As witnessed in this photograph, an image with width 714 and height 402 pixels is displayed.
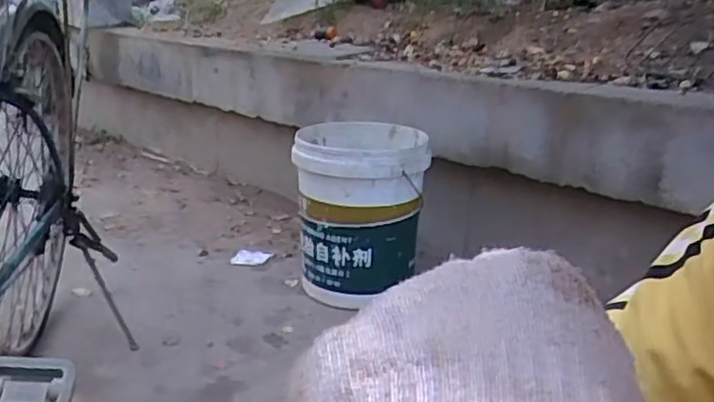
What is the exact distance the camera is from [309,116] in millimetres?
1905

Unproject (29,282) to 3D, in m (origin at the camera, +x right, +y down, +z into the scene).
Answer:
(-0.661, 0.164, 1.366)

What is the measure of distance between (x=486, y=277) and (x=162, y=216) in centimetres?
185.5

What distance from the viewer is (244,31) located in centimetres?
238.7

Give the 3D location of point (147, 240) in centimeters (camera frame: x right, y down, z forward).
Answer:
(-54.6, 10.3, 176.4)

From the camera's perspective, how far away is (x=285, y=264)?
1.649 m

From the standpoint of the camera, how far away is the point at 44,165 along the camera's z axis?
1202 millimetres

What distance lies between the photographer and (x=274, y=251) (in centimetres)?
171.3

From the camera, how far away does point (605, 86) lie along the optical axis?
1.433 metres

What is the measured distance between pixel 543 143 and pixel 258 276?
707 millimetres

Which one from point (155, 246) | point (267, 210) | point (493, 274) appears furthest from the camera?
point (267, 210)

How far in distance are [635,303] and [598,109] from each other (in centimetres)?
107.2

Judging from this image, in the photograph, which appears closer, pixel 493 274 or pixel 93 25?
pixel 493 274

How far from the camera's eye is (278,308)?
1.411 m

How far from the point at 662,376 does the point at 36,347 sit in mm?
1218

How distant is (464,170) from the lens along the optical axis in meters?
1.526

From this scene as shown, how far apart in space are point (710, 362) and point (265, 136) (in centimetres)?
181.1

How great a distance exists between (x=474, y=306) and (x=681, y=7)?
1.911 m

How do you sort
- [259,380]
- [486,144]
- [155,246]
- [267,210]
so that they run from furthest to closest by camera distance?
[267,210], [155,246], [486,144], [259,380]

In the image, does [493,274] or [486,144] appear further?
[486,144]

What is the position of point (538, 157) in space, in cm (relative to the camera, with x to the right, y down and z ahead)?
(37.7, -9.0, 140.8)

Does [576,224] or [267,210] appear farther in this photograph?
[267,210]

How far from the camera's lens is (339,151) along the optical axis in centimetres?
135.7
